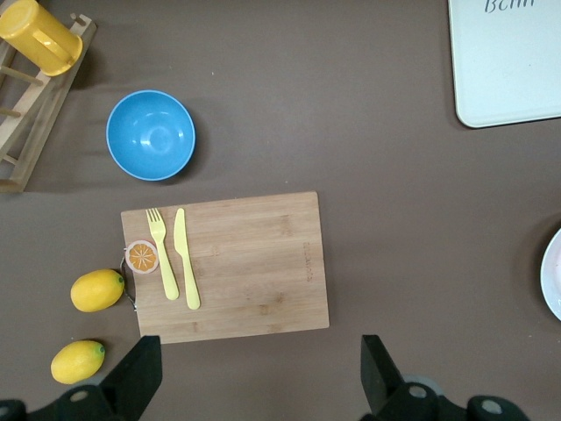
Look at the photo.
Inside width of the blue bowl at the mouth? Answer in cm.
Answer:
12 cm.
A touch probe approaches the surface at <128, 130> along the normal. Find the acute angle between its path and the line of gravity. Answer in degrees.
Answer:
47 degrees.
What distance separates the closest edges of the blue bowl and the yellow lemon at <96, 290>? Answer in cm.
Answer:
16 cm.
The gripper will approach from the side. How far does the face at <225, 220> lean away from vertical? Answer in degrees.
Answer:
89 degrees.
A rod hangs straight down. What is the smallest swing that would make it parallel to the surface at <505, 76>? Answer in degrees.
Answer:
89 degrees.
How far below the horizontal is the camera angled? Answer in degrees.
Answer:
85 degrees.
